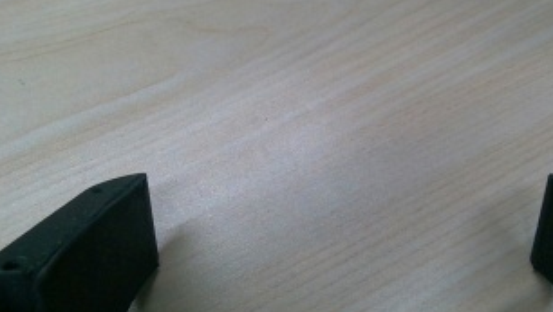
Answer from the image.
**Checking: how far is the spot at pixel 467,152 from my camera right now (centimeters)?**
12.0

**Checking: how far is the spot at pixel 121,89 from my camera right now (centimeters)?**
13.6

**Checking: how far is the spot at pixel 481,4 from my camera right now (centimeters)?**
15.1

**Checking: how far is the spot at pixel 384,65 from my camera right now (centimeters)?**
13.8

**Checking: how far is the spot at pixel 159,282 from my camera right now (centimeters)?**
9.2

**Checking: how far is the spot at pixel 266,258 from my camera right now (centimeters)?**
10.7

